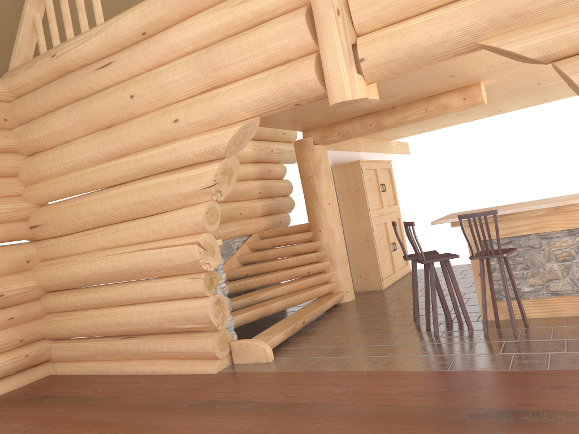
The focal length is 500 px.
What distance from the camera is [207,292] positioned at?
584cm

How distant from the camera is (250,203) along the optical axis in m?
9.07

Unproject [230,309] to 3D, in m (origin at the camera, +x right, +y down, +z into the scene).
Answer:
(-0.73, 1.15, 6.25)

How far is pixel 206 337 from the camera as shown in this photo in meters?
5.92

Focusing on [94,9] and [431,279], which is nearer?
[431,279]

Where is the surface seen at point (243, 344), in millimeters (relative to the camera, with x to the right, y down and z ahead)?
(-541, 1514, 5955)

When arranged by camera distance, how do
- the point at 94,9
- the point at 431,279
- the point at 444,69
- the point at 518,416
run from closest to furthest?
the point at 518,416 → the point at 431,279 → the point at 444,69 → the point at 94,9

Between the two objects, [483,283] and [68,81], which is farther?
[68,81]

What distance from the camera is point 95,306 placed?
6815 mm

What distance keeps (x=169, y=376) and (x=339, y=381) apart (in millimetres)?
2342

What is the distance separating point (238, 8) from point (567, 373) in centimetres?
459

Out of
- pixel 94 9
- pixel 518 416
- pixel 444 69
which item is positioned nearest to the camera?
pixel 518 416

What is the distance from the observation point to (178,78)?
5.70 metres

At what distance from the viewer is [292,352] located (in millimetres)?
6094

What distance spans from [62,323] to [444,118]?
812cm

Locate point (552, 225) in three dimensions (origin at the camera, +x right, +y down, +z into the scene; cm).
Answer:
(287, 10, 548)

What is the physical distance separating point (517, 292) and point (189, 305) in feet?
12.0

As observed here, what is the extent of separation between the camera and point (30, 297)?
7.19 metres

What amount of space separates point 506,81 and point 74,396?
7349mm

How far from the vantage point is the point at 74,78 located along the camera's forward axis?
660cm

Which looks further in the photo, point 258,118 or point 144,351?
point 144,351

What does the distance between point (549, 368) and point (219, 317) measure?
3.43 meters

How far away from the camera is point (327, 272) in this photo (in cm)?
856
